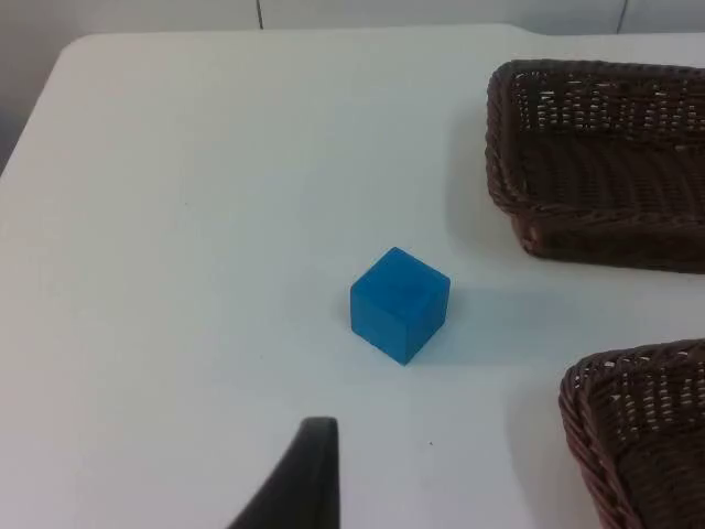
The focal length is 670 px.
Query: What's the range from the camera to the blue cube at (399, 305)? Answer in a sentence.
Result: It's roughly 17.2 inches from the lens.
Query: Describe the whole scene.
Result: A blue cube sits on a white tabletop. Two dark brown woven baskets are on the right, both partly cut off by the edge of the photo. A dark, blurry shape, probably part of the gripper, shows at the bottom.
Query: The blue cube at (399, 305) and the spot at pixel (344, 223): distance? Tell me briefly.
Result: Straight line: 5.4 inches.
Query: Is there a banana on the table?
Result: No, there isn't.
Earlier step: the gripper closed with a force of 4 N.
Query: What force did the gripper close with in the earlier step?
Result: 4 N
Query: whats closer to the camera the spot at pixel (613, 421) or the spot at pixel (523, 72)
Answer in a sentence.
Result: That's the spot at pixel (613, 421).
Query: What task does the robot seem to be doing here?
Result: Sorting a block into a basket
